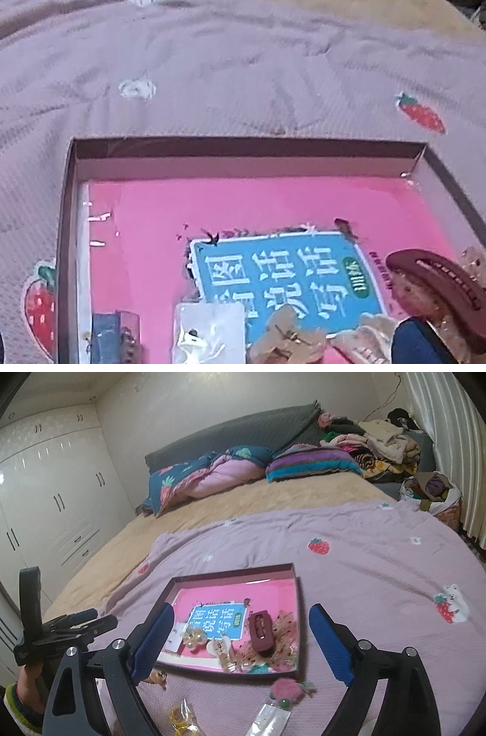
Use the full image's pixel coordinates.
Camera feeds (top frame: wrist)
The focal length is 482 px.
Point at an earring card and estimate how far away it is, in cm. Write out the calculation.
Pixel: (209, 359)
Edges: (172, 357), (245, 357)
Apparent span = 245 - 172 = 73 px
Actual span ≈ 4.0 cm
Depth = focal length · actual span / apparent span = 482 · 4.0 / 73 = 26.4 cm
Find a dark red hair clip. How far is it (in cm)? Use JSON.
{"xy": [445, 293], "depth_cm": 27.7}
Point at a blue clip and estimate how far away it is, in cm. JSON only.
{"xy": [114, 359], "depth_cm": 22.5}
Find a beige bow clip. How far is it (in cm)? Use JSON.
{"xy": [285, 355], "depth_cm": 24.7}
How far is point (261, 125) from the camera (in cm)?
42.7
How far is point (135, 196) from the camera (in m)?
0.35
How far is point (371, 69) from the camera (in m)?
0.55
